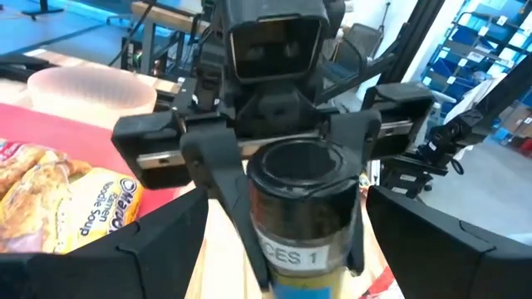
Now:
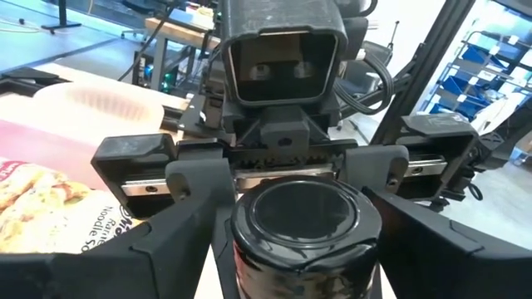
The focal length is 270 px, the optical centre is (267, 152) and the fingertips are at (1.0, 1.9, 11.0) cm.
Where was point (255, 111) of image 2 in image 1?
[252, 87]
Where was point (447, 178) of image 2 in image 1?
[413, 137]
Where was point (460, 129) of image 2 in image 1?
[422, 94]
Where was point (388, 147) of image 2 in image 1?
[364, 112]
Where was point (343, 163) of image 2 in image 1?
[328, 127]
